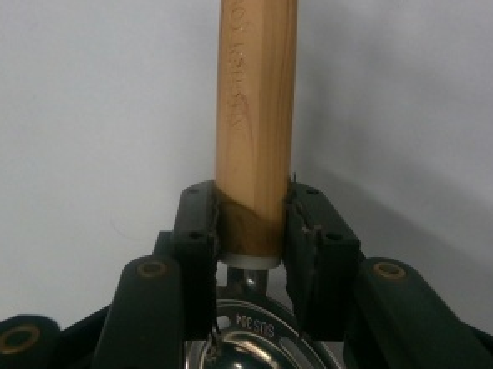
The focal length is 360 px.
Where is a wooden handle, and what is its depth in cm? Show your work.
Location: (259, 17)
Opposite edges: (217, 129), (289, 132)
Apparent span = √((289 − 217)² + (132 − 129)²) = 72 px
Real span ≈ 1.9 cm
Depth = focal length × real span ÷ apparent span = 360 × 1.9 ÷ 72 = 9.5 cm
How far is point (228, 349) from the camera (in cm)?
9.2
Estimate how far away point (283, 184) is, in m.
0.096
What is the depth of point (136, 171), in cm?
15.7
